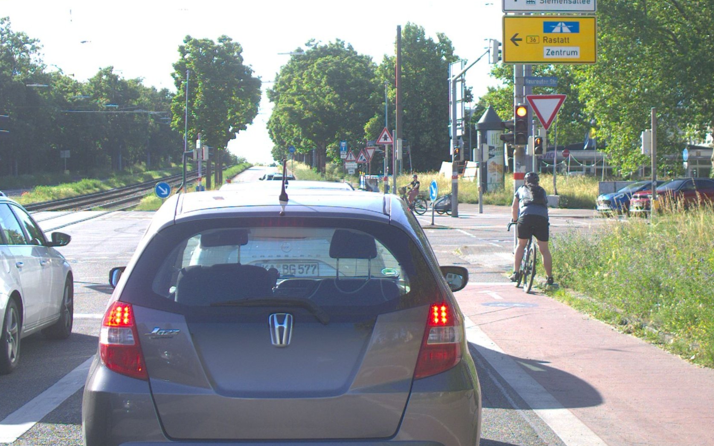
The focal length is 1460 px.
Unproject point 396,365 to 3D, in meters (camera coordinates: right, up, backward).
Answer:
(0.16, -0.56, -5.78)

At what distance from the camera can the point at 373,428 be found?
5739 mm

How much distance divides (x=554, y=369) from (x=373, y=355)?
23.2ft

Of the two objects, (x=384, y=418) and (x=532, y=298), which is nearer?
(x=384, y=418)

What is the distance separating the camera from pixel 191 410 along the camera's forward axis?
5.77 metres

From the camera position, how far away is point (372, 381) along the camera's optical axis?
5.75 meters

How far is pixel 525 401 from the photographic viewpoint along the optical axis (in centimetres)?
1062

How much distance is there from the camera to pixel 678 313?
14591mm

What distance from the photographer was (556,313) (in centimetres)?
1771

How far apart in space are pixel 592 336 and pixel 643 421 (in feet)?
17.7

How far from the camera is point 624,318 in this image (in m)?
16.6

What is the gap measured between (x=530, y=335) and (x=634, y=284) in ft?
7.32

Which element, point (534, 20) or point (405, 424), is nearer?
point (405, 424)

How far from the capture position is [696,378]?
1235cm

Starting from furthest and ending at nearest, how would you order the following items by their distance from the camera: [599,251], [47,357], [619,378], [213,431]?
[599,251], [47,357], [619,378], [213,431]

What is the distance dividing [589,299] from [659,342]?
4440mm

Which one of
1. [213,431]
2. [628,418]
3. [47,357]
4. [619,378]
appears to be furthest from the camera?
[47,357]

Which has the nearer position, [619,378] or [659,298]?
[619,378]

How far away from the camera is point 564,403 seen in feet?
34.5

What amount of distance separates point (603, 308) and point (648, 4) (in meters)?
60.1

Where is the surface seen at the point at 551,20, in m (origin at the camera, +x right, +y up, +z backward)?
(3.98, 4.12, -29.89)

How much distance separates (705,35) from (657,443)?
70142 mm

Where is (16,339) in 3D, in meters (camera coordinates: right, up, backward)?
(-2.71, -0.92, -11.64)
